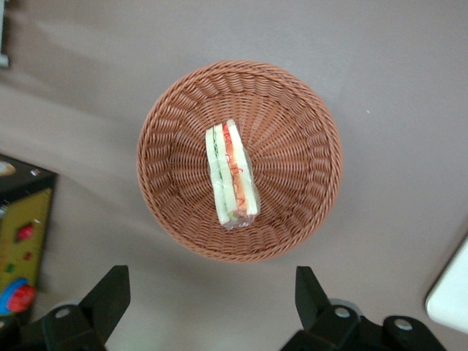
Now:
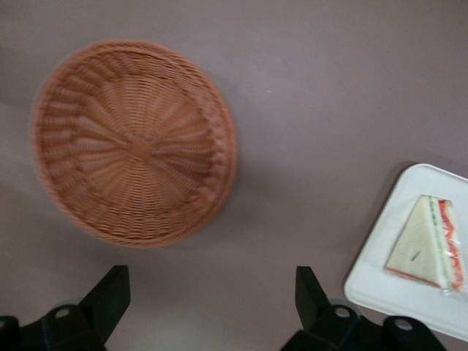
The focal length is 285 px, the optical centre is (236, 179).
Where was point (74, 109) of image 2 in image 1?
[175, 125]
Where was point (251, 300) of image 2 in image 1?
hidden
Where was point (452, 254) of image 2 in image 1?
out of view
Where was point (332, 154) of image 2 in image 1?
[426, 174]
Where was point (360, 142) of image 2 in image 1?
[457, 162]
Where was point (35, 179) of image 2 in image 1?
[127, 191]
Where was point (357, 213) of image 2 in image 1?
[446, 232]
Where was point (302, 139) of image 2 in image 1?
[397, 158]
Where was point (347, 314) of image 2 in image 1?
on the gripper
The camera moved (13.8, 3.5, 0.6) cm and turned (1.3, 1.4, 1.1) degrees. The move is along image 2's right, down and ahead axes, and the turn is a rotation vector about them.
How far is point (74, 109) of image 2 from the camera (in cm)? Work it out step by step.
In image 1: (175, 125)
Lens distortion: small
Without the rotation = (175, 125) rotated by (-1.3, -1.4, -1.1) degrees = (167, 133)
Shift in x = 167 - 74 = 93 px
Pixels from centre = 167 - 236 = -69 px
Depth = (focal length * move right - pixels from centre * move ahead) / shift = (285 * 13.8 - (-69) * 0.6) / 93 = (3933 - (-41.4)) / 93 = 3974.4 / 93 = 42.7 cm
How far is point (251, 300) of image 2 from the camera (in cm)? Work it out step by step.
In image 1: hidden, so can't triangulate
Depth ≈ 50.8 cm
